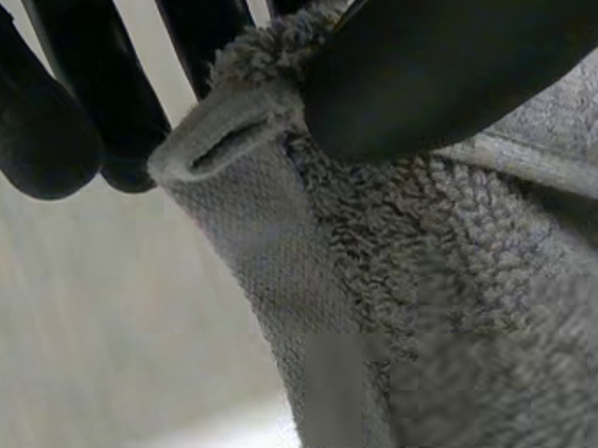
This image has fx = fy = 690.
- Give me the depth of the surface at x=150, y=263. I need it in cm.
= 58.2
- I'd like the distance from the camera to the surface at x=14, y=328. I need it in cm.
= 54.7
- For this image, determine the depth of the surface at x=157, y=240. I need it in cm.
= 58.1
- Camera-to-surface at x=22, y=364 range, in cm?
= 55.3
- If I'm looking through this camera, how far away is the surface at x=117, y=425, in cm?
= 58.8
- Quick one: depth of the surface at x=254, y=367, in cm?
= 62.9
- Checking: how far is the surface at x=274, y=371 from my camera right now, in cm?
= 63.9
